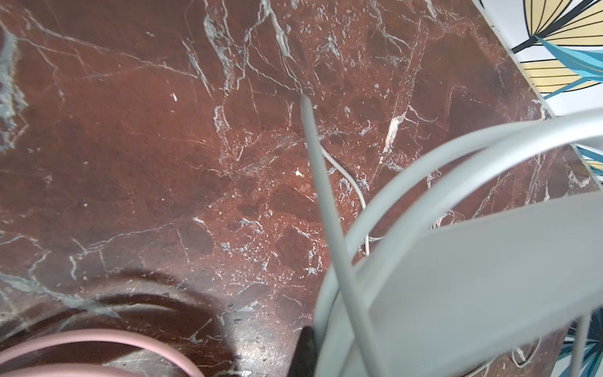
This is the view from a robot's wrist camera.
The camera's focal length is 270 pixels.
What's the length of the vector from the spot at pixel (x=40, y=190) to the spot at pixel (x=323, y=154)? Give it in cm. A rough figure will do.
That's roughly 18 cm.

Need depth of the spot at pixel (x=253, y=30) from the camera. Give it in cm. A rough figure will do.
Looks like 19 cm.

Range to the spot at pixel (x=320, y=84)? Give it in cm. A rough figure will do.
It's about 22 cm away.

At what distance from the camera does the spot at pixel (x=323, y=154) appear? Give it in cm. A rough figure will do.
The depth is 23 cm.

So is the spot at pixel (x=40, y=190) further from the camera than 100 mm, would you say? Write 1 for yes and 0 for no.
1

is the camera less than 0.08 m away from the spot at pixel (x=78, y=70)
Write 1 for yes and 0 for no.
0

